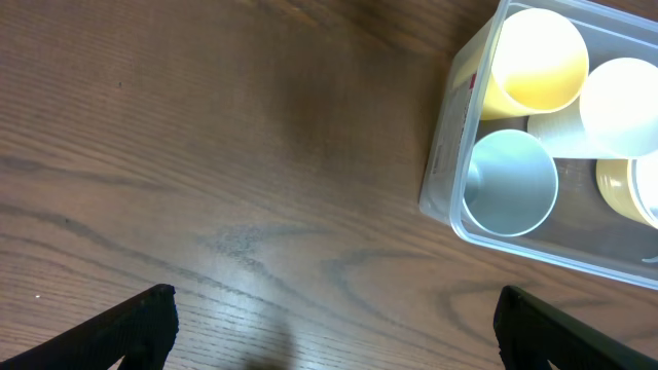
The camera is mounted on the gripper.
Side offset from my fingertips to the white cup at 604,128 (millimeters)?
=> 204 mm to the right
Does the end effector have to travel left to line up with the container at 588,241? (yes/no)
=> no
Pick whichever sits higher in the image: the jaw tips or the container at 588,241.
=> the container at 588,241
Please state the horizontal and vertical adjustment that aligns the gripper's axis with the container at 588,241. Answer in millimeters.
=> 263 mm to the right, 128 mm down
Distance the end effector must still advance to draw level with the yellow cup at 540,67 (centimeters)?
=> 21.0 cm
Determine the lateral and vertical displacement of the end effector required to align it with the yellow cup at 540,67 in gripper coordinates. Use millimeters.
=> 167 mm to the right, 41 mm up
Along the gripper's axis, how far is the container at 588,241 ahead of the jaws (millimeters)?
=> 209 mm
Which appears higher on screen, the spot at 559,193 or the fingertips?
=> the spot at 559,193
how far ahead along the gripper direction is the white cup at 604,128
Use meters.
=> 0.171 m
